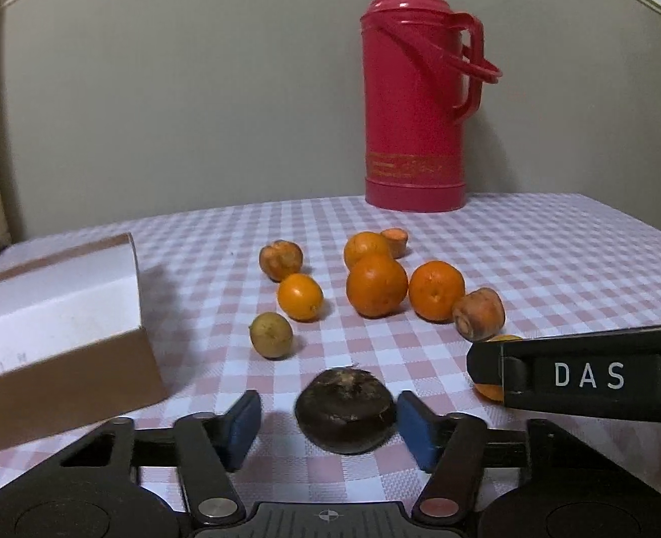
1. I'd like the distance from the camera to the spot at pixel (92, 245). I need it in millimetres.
311mm.
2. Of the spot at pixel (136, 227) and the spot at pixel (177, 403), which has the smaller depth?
The spot at pixel (177, 403).
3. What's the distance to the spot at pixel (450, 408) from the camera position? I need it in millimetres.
169mm.
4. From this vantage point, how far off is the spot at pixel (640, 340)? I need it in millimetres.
61mm.
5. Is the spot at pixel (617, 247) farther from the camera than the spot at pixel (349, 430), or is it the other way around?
The spot at pixel (617, 247).
